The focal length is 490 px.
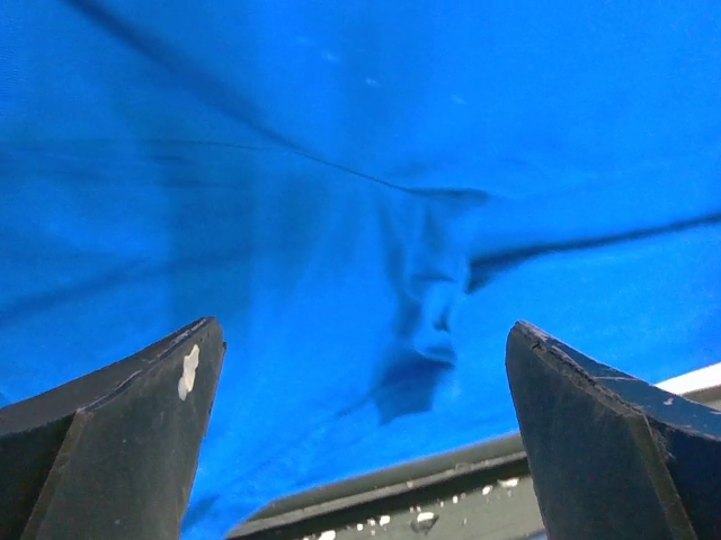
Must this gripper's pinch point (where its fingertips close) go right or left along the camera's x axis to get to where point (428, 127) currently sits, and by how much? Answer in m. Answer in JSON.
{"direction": "right", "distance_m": 0.028}

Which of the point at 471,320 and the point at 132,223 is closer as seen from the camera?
the point at 132,223

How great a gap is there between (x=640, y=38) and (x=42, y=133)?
0.813ft

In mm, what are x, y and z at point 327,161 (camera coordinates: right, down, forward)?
(-13, -42, 188)

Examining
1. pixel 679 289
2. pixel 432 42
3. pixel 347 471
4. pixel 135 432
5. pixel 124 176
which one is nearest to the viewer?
pixel 135 432

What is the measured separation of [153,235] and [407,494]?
212mm

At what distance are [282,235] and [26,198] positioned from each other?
8.5 centimetres

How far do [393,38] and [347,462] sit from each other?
0.198 metres

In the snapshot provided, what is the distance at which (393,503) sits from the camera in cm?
28.3

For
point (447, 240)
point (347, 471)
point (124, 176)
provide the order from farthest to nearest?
point (347, 471) → point (447, 240) → point (124, 176)

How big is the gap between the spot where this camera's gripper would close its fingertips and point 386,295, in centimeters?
7.3

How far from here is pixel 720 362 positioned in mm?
362

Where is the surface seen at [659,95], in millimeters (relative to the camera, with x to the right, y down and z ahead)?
(149, -87, 240)

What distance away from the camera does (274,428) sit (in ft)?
0.736

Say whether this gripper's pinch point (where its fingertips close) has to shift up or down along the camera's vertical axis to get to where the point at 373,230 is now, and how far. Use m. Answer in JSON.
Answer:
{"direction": "up", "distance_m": 0.036}

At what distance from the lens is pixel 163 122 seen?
0.161 m

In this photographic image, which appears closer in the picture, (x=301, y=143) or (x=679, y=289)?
(x=301, y=143)

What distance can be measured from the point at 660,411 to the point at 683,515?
0.059 ft

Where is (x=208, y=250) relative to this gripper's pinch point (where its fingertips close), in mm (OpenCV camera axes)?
(-57, -27, 33)

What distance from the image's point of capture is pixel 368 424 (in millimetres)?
245

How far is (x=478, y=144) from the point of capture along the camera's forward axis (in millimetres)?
210

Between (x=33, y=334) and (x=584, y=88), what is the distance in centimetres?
24.7

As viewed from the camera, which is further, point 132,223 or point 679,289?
point 679,289

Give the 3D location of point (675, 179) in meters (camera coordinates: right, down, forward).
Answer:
(0.174, -0.050, 0.267)

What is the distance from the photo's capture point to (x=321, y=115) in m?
0.180

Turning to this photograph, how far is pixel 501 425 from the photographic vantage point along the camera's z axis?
0.281 meters

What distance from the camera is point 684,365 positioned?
342 mm
